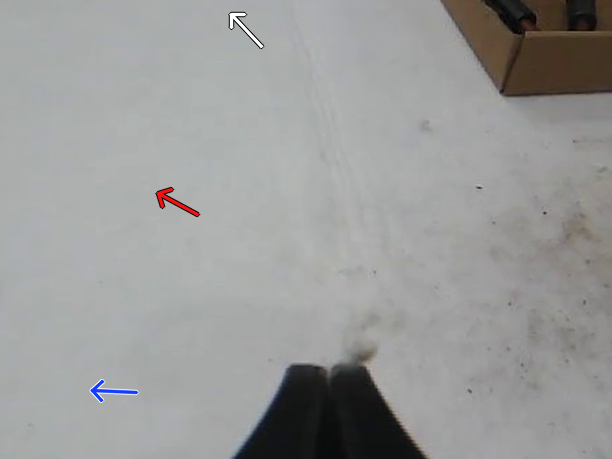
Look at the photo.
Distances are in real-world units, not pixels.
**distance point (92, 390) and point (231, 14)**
~28.9 centimeters

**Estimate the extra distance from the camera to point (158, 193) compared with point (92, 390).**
Around 7.5 centimeters, I think.

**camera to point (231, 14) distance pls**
Approximately 44.9 centimeters.

